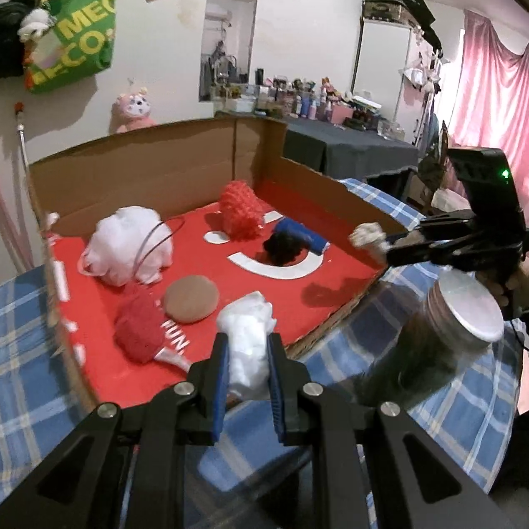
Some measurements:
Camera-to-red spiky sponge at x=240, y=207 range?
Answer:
0.310 m
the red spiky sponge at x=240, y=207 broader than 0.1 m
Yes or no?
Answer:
no
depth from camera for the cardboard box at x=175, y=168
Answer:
0.311 m
